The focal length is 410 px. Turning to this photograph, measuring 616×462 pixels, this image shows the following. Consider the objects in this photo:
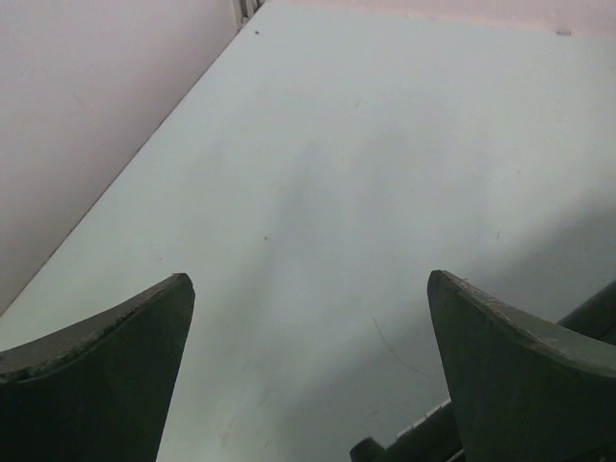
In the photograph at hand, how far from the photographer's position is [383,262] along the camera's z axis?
280mm

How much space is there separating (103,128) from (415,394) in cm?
31.6

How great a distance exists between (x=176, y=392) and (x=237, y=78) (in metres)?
0.31

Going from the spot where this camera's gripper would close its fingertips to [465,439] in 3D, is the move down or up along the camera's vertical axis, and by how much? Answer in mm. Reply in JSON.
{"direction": "down", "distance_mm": 40}

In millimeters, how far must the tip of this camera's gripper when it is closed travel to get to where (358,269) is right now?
134

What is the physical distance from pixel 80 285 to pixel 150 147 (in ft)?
0.45

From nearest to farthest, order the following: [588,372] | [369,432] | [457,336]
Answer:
[588,372]
[457,336]
[369,432]

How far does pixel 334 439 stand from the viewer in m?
0.22

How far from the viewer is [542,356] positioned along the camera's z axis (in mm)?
75

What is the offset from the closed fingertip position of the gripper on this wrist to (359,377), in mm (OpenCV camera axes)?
(30, 66, 86)

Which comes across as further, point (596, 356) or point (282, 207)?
point (282, 207)

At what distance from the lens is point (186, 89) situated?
44.0 cm

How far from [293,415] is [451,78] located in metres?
0.34

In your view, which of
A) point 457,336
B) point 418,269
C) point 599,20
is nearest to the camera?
point 457,336

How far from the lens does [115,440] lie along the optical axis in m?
0.09

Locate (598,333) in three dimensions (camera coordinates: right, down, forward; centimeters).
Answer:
(13.3, 4.7, 18.5)

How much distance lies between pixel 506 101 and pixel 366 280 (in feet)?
0.77

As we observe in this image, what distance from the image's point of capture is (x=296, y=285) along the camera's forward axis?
0.27 meters

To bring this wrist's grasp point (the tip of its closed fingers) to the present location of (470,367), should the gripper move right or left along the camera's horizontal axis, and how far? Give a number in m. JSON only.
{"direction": "right", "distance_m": 0.044}

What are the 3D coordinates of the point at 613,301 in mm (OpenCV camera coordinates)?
(148, 34, 196)

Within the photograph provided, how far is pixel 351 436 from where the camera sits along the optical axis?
21.6 cm

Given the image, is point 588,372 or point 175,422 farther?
point 175,422

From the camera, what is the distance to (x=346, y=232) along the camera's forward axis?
297 mm

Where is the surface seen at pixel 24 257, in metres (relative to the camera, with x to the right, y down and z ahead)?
(-0.210, 0.020, 0.306)

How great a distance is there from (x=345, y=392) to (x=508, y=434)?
0.15 m

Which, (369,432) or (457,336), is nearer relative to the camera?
(457,336)

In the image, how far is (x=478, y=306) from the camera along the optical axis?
104 mm
